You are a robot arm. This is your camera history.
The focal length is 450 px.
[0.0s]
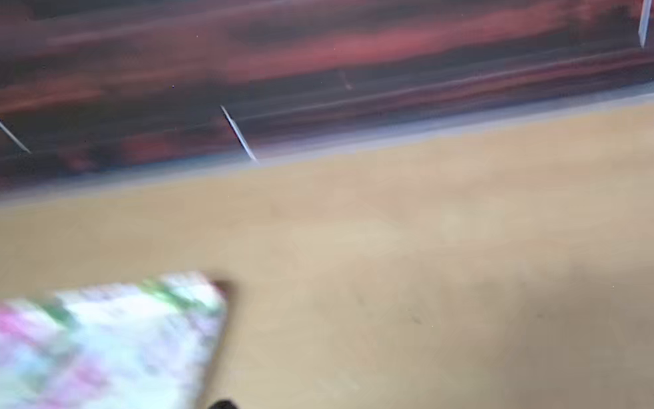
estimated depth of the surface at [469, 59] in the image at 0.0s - 0.422 m.
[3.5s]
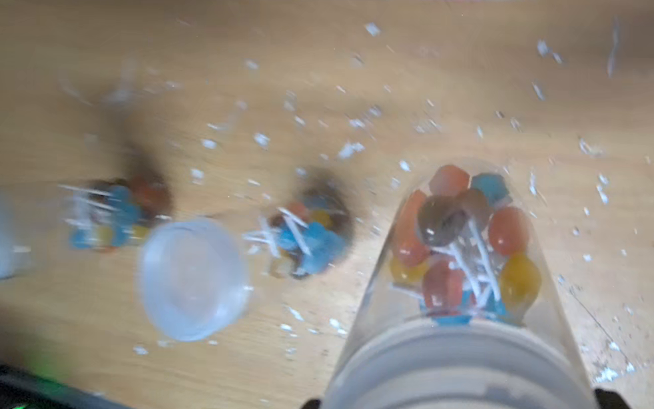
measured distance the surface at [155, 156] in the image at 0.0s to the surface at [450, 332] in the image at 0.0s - 0.400 m.
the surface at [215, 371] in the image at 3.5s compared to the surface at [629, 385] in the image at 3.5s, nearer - The surface at [629, 385] in the image at 3.5s.
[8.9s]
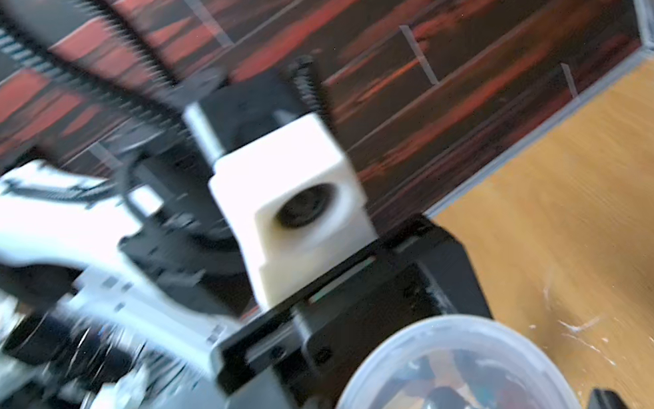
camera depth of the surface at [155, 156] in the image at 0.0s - 0.570 m.
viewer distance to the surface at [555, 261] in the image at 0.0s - 0.309 m.
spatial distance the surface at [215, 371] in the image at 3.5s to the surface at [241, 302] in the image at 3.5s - 0.194 m.
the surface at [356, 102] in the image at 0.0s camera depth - 0.476 m.
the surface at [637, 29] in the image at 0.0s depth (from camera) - 0.368 m.
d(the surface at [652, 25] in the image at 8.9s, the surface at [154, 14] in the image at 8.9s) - 0.811 m.
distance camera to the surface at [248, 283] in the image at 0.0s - 0.398 m.
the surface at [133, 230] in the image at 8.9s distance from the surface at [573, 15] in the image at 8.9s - 0.718 m.
